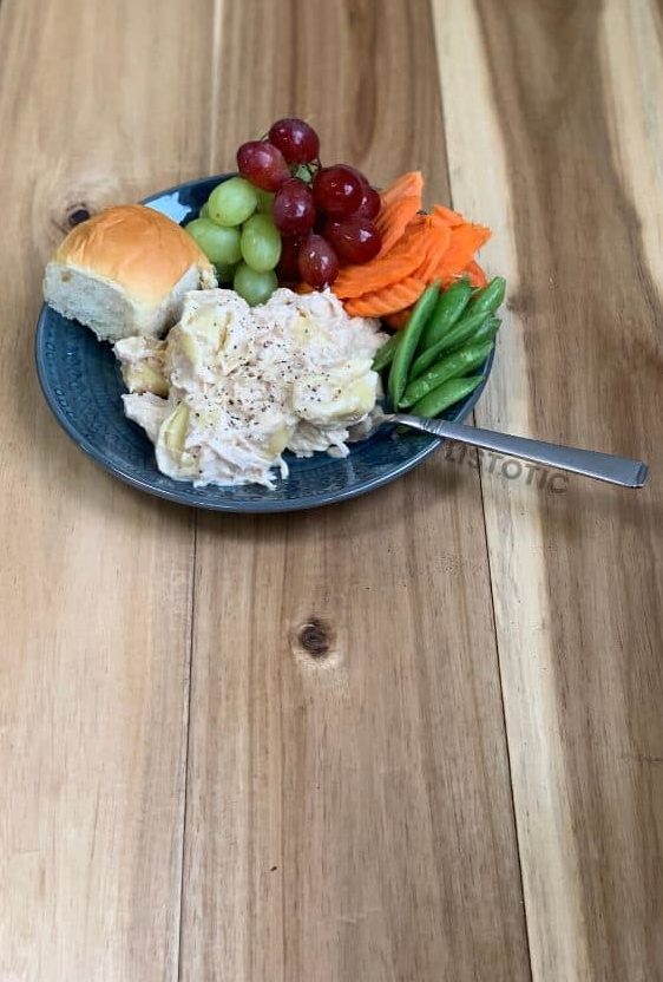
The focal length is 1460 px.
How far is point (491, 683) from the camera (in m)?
0.642
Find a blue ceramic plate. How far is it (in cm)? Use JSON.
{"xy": [131, 451], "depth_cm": 66.5}
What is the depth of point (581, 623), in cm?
65.7
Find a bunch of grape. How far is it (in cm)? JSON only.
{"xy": [288, 216], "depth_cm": 68.9}
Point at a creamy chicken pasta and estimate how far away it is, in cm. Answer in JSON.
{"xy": [251, 384], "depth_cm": 66.3}
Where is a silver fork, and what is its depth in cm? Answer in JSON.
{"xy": [531, 449], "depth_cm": 65.5}
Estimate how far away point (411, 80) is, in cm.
87.1
